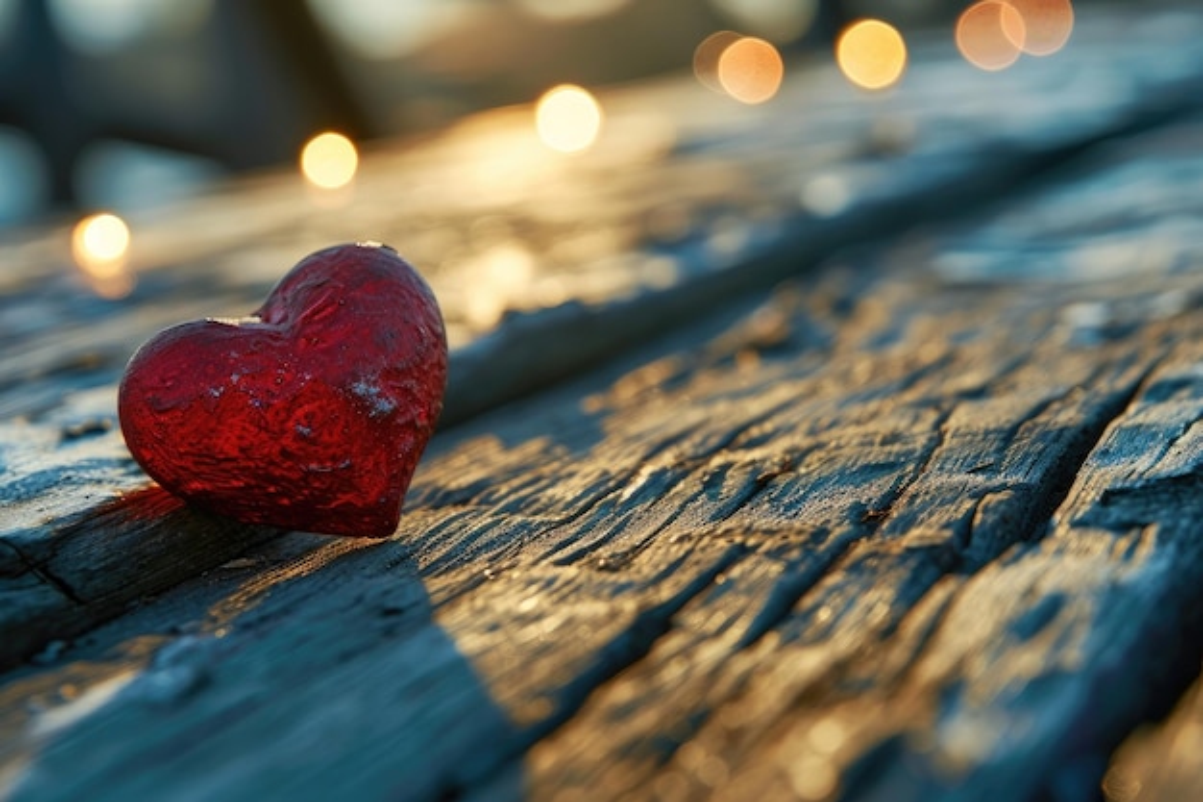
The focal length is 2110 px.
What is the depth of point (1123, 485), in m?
0.246
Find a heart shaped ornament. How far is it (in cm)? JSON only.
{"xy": [298, 397], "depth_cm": 25.5}
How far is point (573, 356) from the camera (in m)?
0.341
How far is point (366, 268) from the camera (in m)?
0.262
